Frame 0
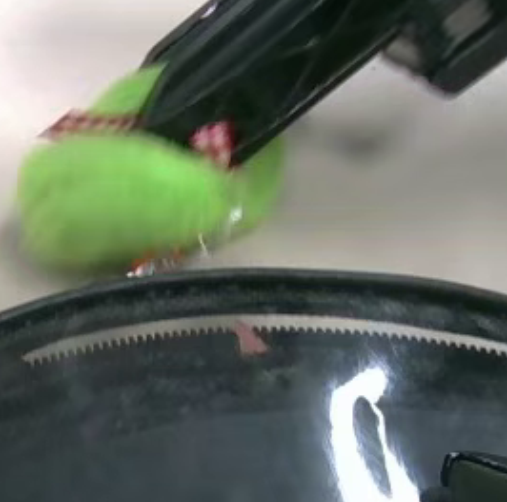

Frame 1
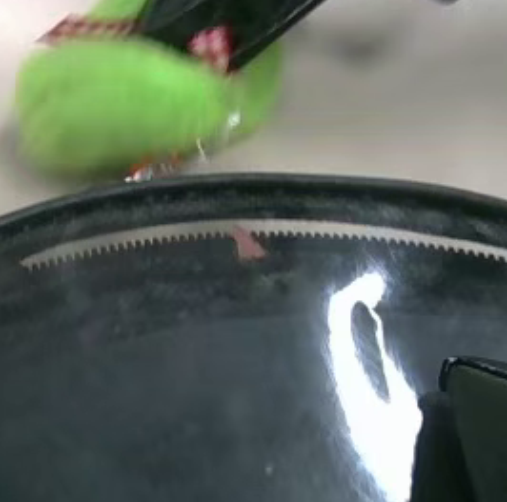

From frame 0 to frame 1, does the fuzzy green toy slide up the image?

yes

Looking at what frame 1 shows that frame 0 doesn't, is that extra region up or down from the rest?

down

